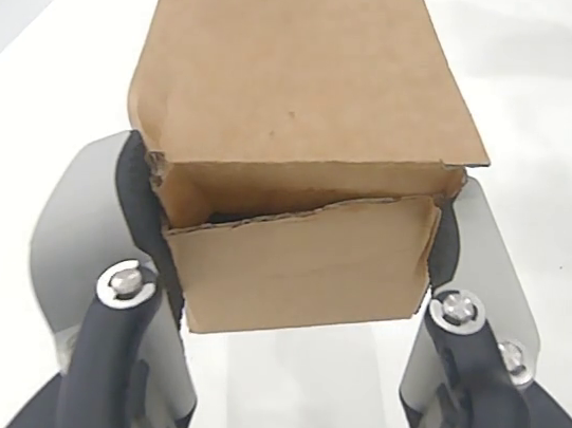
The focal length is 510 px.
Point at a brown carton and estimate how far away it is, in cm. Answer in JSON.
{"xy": [307, 127], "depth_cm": 11.4}
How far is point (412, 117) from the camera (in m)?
0.116
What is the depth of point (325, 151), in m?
0.109
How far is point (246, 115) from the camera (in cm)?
11.7
